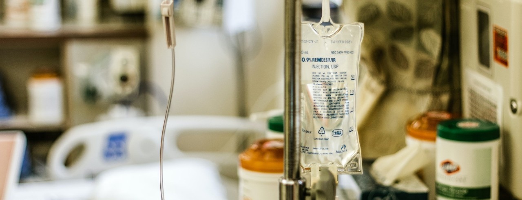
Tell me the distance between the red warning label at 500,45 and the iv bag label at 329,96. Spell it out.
Forty centimetres.

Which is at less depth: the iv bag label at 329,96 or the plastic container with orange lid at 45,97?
The iv bag label.

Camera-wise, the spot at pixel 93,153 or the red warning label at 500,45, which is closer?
The red warning label at 500,45.

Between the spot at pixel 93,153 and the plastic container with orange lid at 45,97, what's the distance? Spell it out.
Eighty-one centimetres.

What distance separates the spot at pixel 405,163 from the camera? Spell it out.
One hundred forty-three centimetres.

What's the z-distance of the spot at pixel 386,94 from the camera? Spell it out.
One hundred sixty centimetres.

